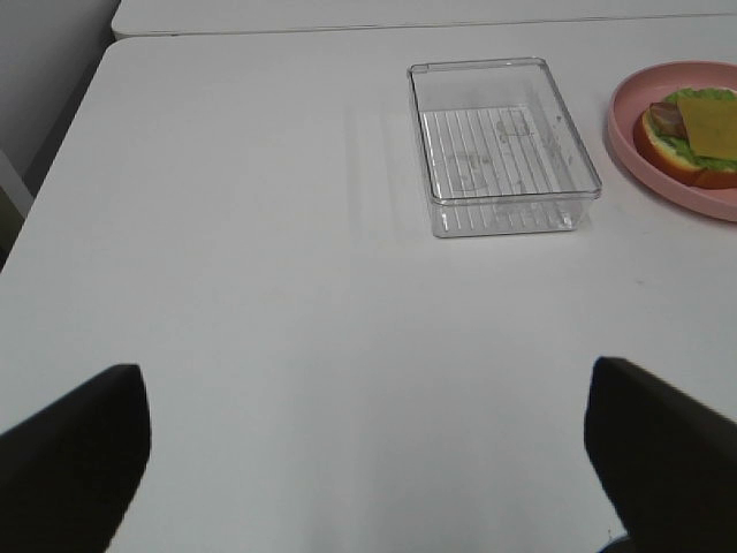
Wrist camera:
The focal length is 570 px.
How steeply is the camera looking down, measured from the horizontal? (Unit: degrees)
52 deg
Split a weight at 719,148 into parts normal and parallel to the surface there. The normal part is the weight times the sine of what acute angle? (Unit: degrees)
83 deg
